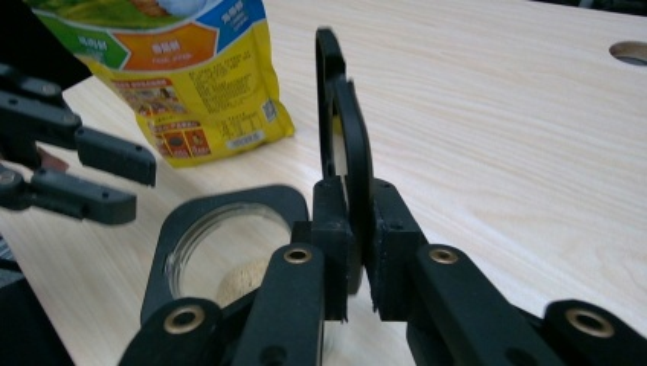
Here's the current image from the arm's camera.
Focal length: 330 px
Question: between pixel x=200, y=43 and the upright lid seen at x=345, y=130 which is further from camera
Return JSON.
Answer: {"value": "pixel x=200, y=43"}

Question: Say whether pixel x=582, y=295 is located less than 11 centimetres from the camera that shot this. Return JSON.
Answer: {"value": false}

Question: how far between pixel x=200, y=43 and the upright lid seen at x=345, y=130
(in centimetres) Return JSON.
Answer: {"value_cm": 18.5}

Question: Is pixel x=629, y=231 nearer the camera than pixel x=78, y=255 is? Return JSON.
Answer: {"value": true}

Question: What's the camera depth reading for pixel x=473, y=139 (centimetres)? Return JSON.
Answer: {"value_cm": 28.9}

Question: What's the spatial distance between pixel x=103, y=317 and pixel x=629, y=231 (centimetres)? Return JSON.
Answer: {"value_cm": 36.0}

